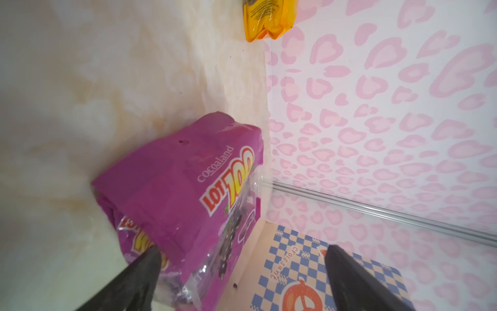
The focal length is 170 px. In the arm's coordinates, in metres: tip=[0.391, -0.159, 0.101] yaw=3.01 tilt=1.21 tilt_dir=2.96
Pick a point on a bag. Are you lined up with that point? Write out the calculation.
Bag: at (178, 199)
Going straight down, the gripper lands at: (200, 241)
Error right in the picture ≈ 0.007 m (as if seen from straight overhead; perspective puts the point's pixel left of the landing spot)
Error up in the picture ≈ 0.019 m
Picture right, in the arm's axes = (cos(yaw), sin(yaw)) = (cos(3.01), sin(3.01)) = (-0.991, 0.131)
Picture up, in the arm's axes = (-sin(yaw), cos(yaw)) = (-0.131, -0.991)
Move = error right × picture right + error up × picture up = 0.007 × (-0.991, 0.131) + 0.019 × (-0.131, -0.991) = (-0.009, -0.018) m
Target = tip + move = (0.391, -0.159) + (-0.009, -0.018) = (0.382, -0.177) m
Distance to move = √((-0.009)² + (-0.018)²) = 0.02012 m
Lined up (within 0.02 m)? 0.02012 ≥ 0.02, so no
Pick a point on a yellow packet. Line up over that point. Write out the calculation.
Yellow packet: at (270, 16)
Going straight down, the gripper lands at: (200, 241)
Error right in the picture ≈ 0.245 m
Error up in the picture ≈ 0.131 m
Picture right, in the arm's axes = (cos(yaw), sin(yaw)) = (cos(3.01), sin(3.01)) = (-0.991, 0.131)
Picture up, in the arm's axes = (-sin(yaw), cos(yaw)) = (-0.131, -0.991)
Move = error right × picture right + error up × picture up = 0.245 × (-0.991, 0.131) + 0.131 × (-0.131, -0.991) = (-0.260, -0.098) m
Target = tip + move = (0.391, -0.159) + (-0.260, -0.098) = (0.131, -0.257) m
Distance to move = √((-0.260)² + (-0.098)²) = 0.278 m
Already lined up (within 0.02 m)? 0.278 ≥ 0.02, so no
